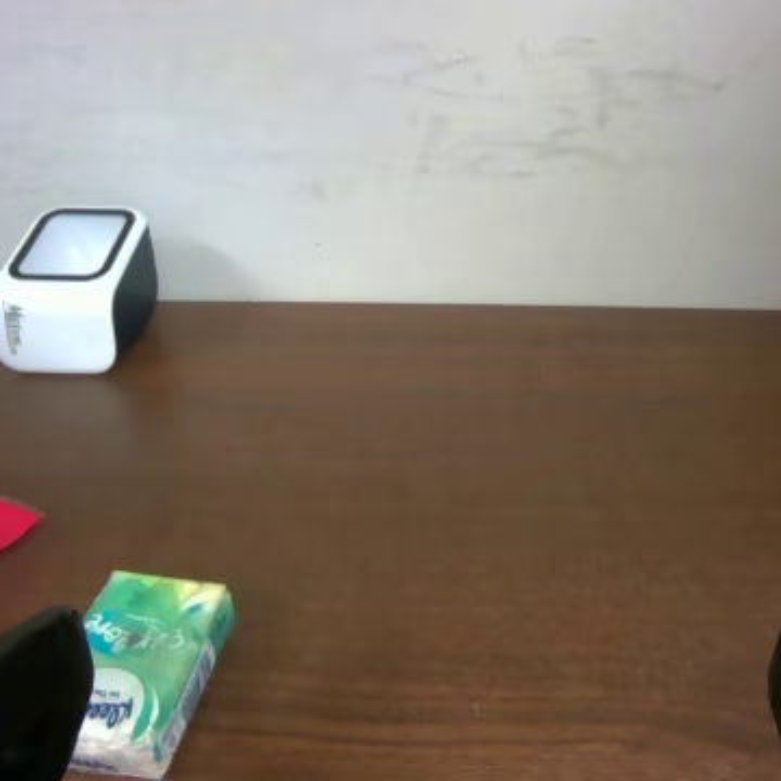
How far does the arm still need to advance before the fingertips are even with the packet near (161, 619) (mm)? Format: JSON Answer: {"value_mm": 142}
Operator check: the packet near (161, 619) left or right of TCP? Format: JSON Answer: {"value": "left"}
